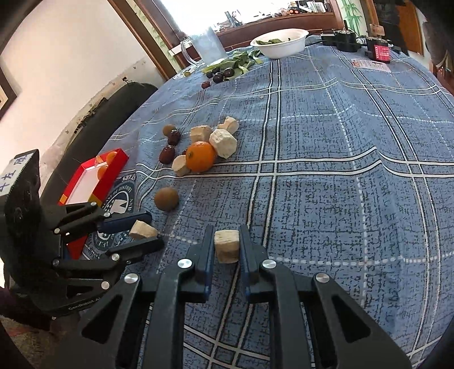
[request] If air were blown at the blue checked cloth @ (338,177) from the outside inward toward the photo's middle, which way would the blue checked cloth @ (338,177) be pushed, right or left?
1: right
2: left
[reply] 2
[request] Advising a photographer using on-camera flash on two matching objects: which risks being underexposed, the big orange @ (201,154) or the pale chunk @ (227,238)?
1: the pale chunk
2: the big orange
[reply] 2
